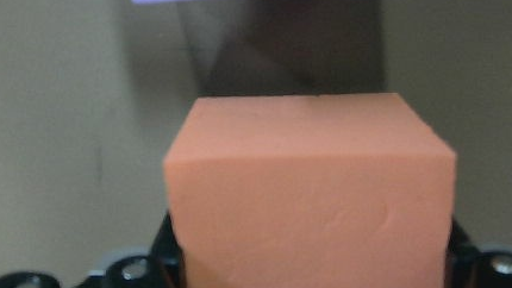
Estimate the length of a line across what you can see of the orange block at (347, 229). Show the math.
True span ≈ 5.9 cm
Endpoints: (175, 229), (449, 229)
Span in the image = 449 - 175 = 274 px
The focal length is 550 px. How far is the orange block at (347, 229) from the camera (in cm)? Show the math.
Depth = focal length * true span / span in the image = 550 * 5.9 / 274 = 11.8 cm
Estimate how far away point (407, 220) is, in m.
0.118
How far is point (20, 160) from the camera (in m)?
0.190
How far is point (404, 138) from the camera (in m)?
0.125
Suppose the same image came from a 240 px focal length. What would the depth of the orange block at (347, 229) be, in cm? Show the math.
Depth = focal length * true span / span in the image = 240 * 5.9 / 274 = 5.2 cm
